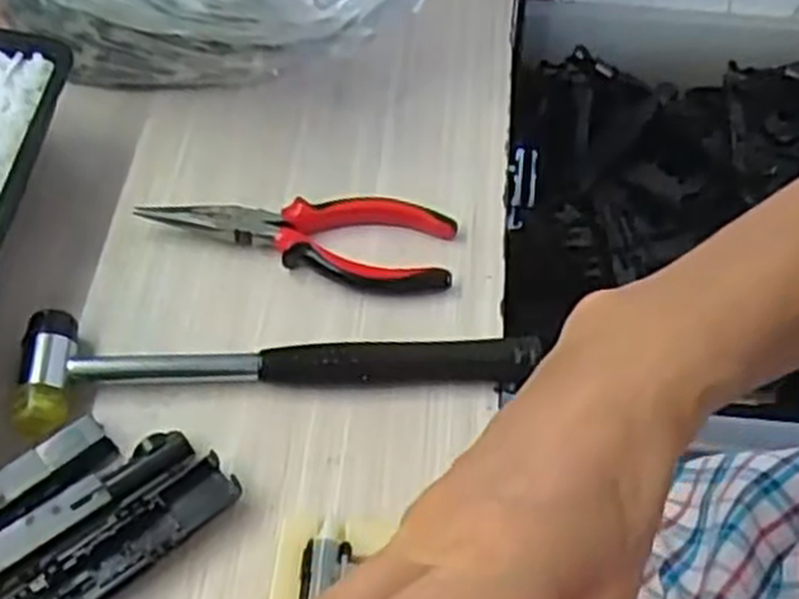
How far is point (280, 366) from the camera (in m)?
0.406
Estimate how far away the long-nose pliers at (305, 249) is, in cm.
46.4
